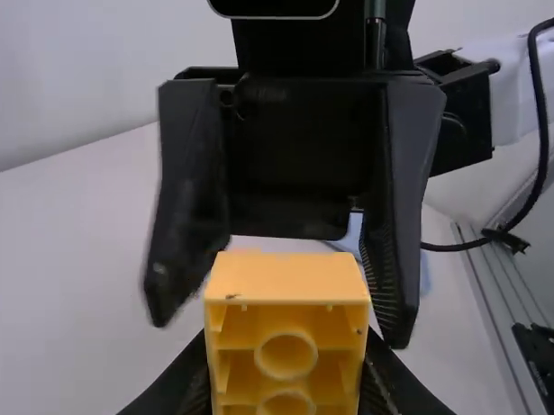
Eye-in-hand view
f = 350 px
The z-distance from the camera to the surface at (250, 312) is 72 millimetres.
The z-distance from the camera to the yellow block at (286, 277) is 75 millimetres.
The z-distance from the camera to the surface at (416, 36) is 684 millimetres.
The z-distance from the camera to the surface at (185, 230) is 88 millimetres.
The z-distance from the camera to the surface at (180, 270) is 85 millimetres.
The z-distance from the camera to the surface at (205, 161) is 109 millimetres.
